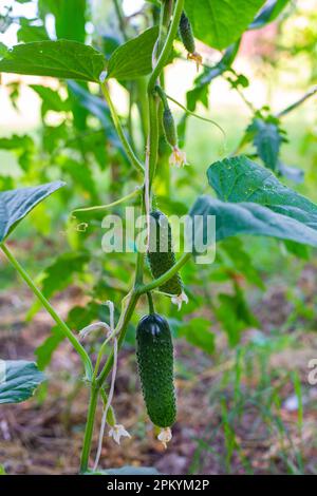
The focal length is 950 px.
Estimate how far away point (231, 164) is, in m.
0.834
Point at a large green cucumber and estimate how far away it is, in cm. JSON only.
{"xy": [156, 368], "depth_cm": 84.2}
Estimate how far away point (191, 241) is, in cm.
76.0
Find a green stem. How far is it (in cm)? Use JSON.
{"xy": [120, 130], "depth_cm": 87.8}
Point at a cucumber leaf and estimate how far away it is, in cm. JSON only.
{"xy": [133, 57], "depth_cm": 88.8}
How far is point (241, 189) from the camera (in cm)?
81.9
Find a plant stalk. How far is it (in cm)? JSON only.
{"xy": [89, 427], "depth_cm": 87.9}
